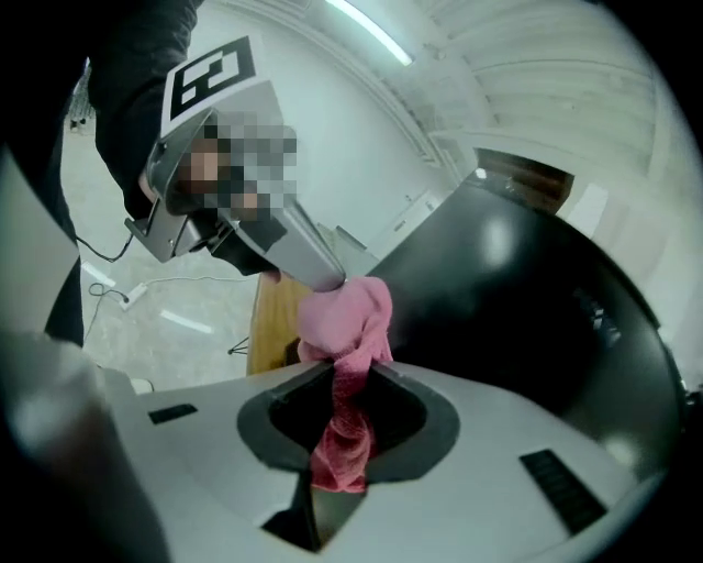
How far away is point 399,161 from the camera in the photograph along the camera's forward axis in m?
2.724

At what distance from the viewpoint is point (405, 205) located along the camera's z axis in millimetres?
3352

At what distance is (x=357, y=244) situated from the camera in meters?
3.813

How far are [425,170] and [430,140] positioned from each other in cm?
86.5

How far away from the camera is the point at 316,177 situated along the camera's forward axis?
2685 mm

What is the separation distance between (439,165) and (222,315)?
3743mm

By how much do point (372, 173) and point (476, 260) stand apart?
3322 millimetres

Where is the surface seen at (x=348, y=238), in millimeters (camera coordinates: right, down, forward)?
(7, -882, 3638)

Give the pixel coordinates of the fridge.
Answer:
(516,308)

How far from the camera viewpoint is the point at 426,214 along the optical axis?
11.771 ft

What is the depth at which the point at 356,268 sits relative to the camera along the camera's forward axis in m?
2.781

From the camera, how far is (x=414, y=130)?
2.065 metres

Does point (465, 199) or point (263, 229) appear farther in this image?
point (465, 199)

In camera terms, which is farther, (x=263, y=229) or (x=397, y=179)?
(x=397, y=179)

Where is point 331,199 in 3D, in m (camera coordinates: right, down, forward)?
(-0.330, -1.496, 3.002)

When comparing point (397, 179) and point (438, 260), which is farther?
point (397, 179)

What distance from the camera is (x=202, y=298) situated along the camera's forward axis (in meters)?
0.950

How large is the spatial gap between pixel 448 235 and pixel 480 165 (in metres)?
2.700
